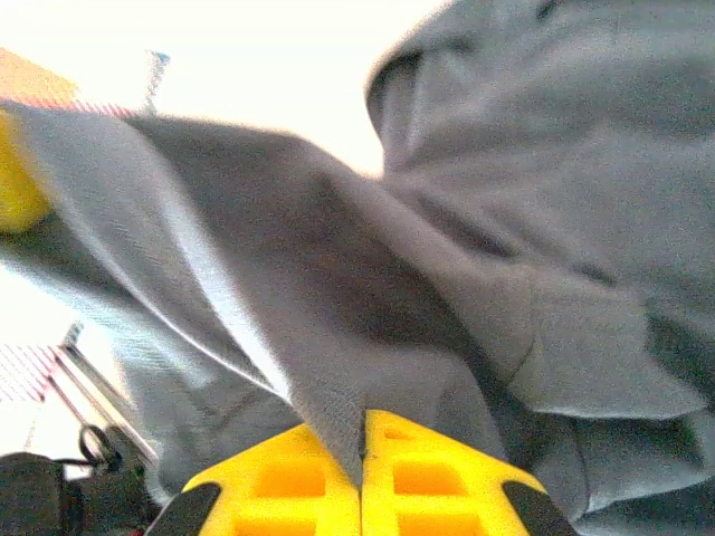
(1) Need to know the nearer one: the spot at pixel <425, 283> or the spot at pixel <393, 105>. Return JSON.
Solution: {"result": "spot at pixel <425, 283>"}
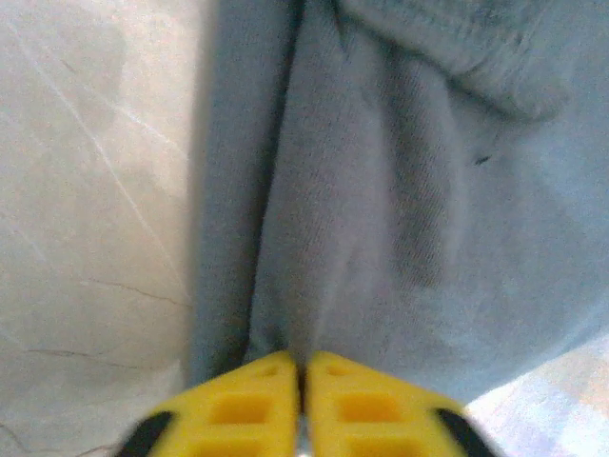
(2) Need to know the nearer one: the spot at pixel <484, 80> or the spot at pixel <323, 56>. Return JSON.
Solution: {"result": "spot at pixel <323, 56>"}
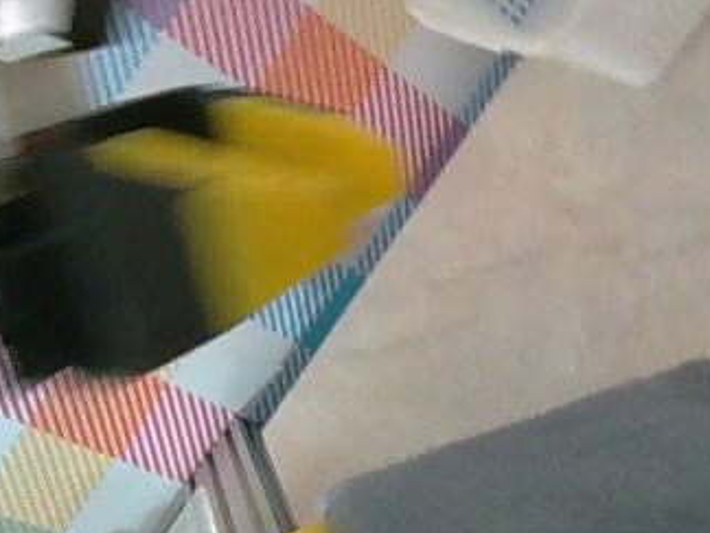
(3) Need to know the nearer one: the spot at pixel <239, 488> or the spot at pixel <301, 207>. Return JSON.
Solution: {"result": "spot at pixel <301, 207>"}
